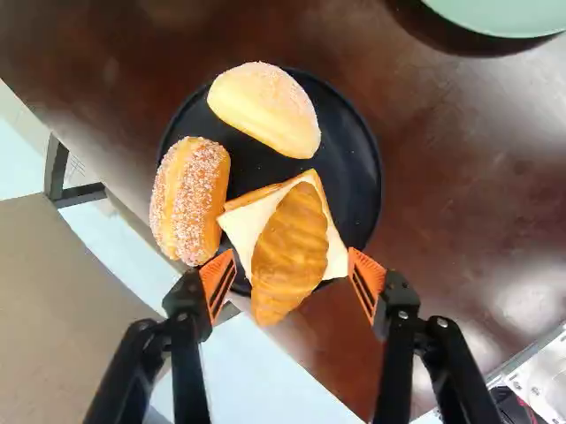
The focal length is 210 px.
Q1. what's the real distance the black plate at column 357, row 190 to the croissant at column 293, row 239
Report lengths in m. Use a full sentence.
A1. Taking depth into account, the black plate at column 357, row 190 and the croissant at column 293, row 239 are 0.10 m apart.

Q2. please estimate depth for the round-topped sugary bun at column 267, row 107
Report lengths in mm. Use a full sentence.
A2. Measured from the camera, the round-topped sugary bun at column 267, row 107 is 175 mm away.

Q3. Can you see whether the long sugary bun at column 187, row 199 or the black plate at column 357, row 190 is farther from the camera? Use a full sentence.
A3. Between the long sugary bun at column 187, row 199 and the black plate at column 357, row 190, the more distant from the lens is the black plate.

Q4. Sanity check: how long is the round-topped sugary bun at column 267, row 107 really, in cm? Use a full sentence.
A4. A ruler laid along the round-topped sugary bun at column 267, row 107 would read about 10 cm.

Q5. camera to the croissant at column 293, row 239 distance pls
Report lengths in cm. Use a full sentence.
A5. The distance from the camera to the croissant at column 293, row 239 is 17 cm.

